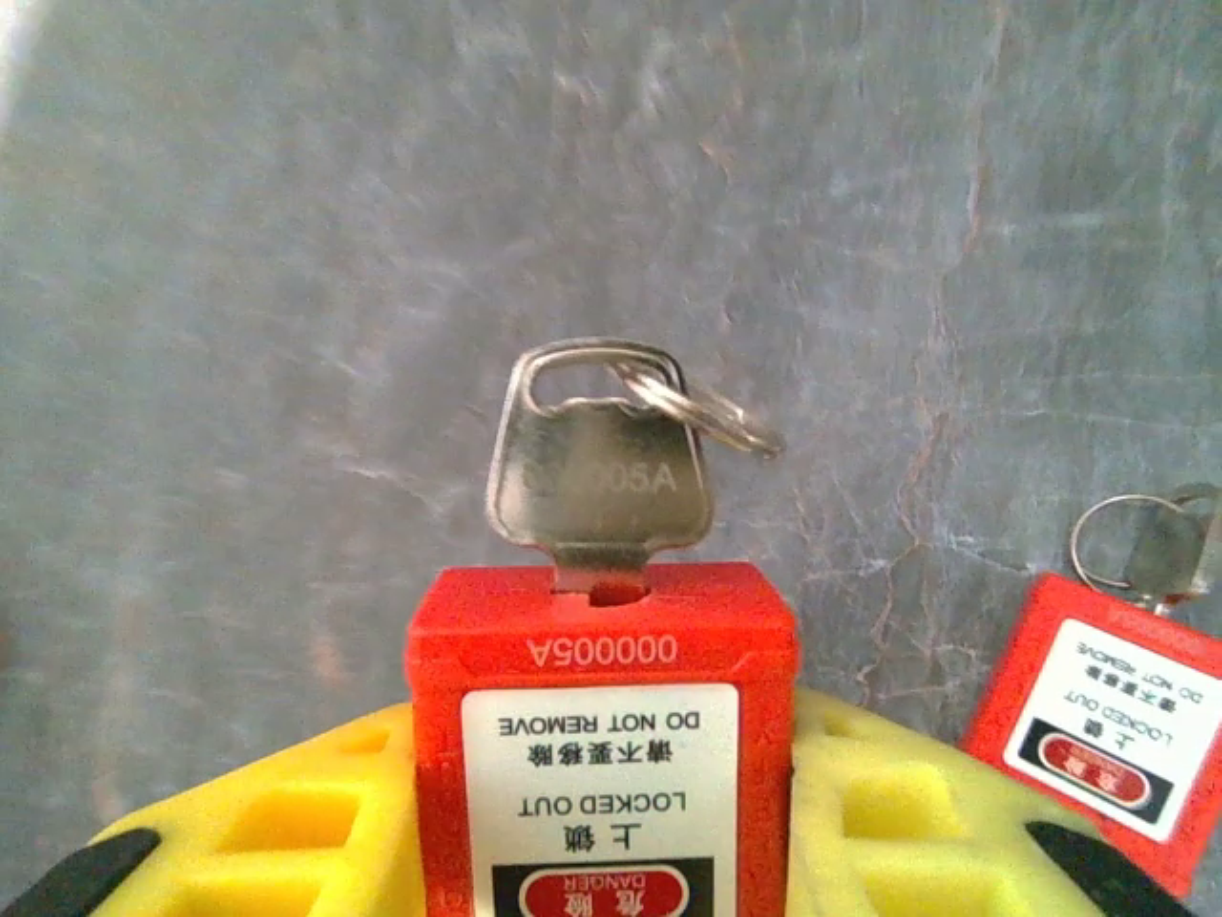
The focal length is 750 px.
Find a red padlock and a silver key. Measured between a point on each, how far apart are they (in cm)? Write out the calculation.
Red padlock: at (602, 640), depth ≈ 7.2 cm
Silver key: at (598, 478), depth ≈ 7.8 cm
Gap in the image plane ≈ 1.5 cm
Depth gap = 7.8 - 7.2 = 0.6 cm
Straight-line distance = √(gap in the image plane² + depth gap²) = √(1.5² + 0.6²) = 1.6 cm
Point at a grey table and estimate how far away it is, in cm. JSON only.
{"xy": [287, 287], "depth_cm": 27.1}
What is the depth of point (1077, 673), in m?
0.137
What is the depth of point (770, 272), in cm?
19.5
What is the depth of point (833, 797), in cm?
6.7
